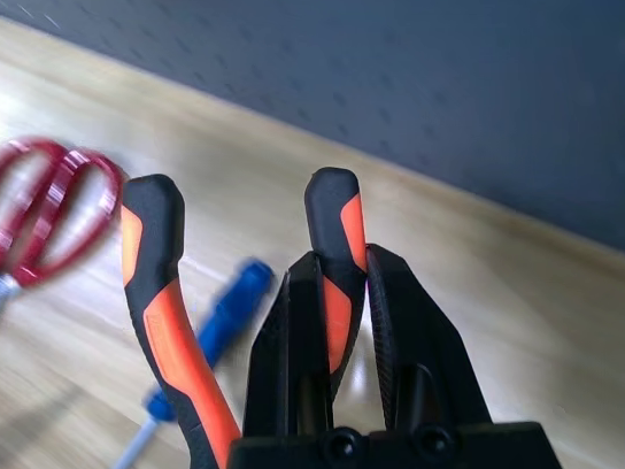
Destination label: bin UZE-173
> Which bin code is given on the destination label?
UZE-173
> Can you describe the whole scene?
A black gripper reaches in from the bottom of the view and holds one of two curved black-and-orange handles. Red-handled scissors and a blue-handled tool with a metal shaft lie on a light wooden surface to the left. A dark blue-grey panel fills the upper right.
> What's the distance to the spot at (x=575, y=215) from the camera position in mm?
219 millimetres
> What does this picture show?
A black gripper is closed around one orange-and-black handle of a hand tool above a wooden surface, with red-handled scissors and a blue-handled tool nearby.
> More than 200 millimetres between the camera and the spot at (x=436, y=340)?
no
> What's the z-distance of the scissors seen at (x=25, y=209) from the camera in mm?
267 millimetres
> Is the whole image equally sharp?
No, the background is blurry while the gripper is clearer.
